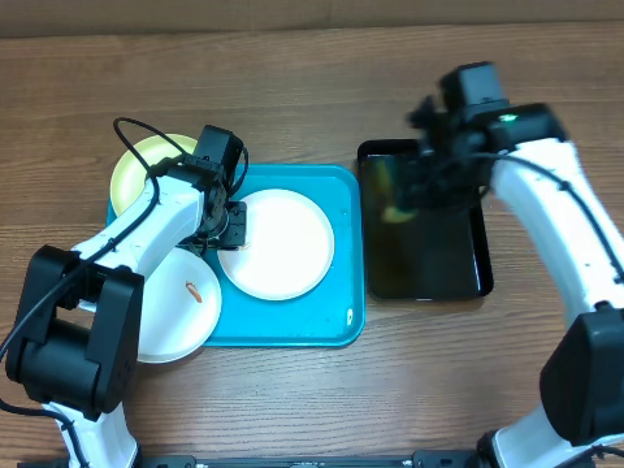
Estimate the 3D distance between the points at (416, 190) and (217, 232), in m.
0.263
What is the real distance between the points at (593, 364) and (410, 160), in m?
0.359
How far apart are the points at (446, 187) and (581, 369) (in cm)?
30.1
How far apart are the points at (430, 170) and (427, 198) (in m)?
0.035
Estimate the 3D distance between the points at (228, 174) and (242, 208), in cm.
9.4
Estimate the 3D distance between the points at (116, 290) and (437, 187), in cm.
41.7
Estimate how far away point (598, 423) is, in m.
0.457
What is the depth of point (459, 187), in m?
0.686
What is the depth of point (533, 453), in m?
0.597
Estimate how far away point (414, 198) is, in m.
0.723
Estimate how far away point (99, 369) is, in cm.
48.4
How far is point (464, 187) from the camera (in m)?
0.693
